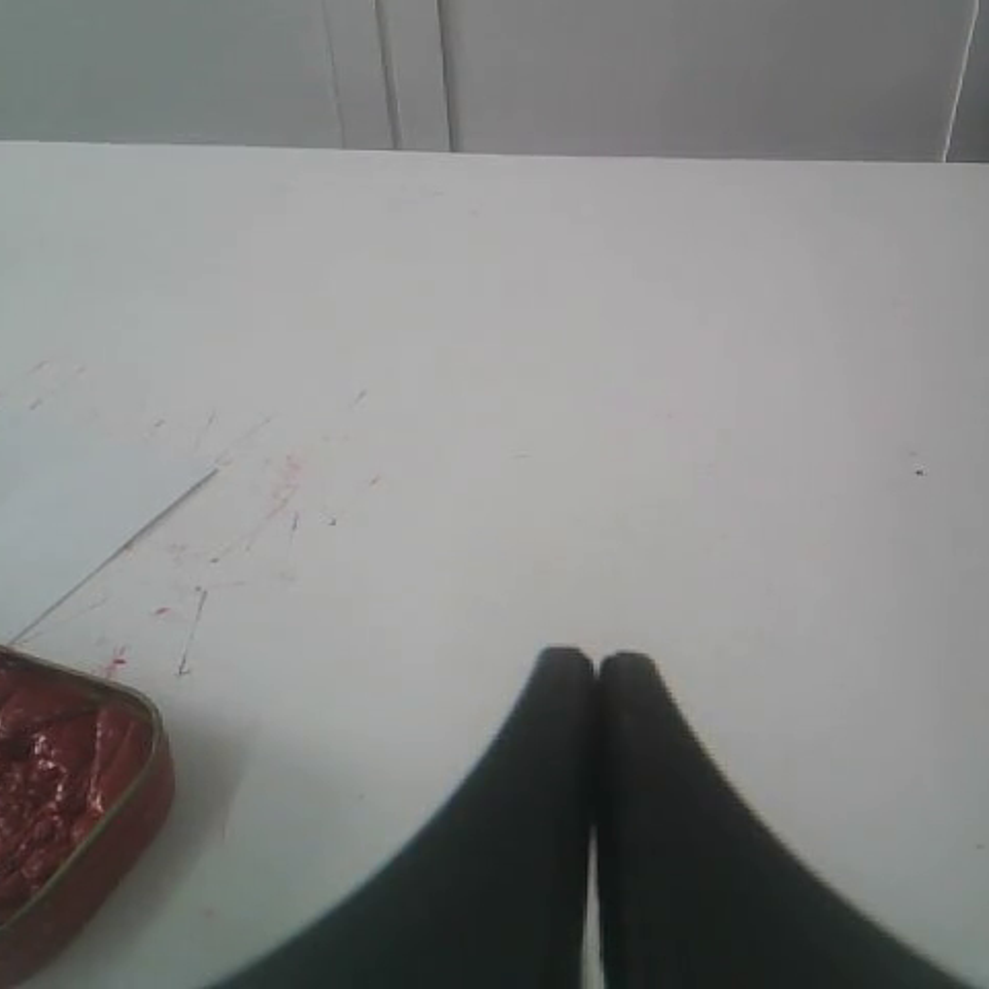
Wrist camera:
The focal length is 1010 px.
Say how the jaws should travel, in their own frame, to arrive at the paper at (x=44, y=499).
Left by 21.8 centimetres / down by 8.9 centimetres / forward by 27.9 centimetres.
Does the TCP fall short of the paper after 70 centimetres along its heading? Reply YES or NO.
NO.
